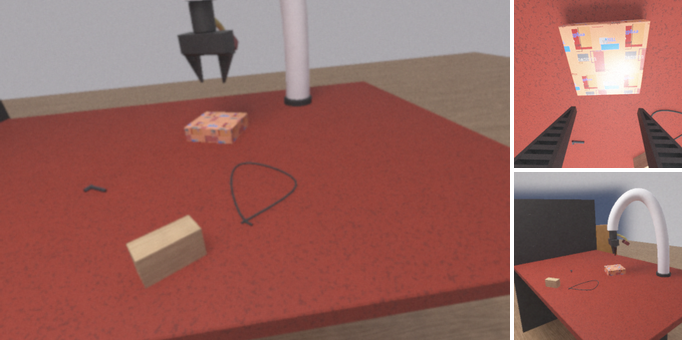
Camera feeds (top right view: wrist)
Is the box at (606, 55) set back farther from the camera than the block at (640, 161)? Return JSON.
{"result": false}

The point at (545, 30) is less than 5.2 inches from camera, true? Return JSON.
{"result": false}

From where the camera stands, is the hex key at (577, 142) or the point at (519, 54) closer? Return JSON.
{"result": "point at (519, 54)"}

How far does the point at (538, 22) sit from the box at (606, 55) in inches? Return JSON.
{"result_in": 4.8}

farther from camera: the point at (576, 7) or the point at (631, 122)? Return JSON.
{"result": "point at (631, 122)"}

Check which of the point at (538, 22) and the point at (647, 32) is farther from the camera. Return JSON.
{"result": "point at (538, 22)"}

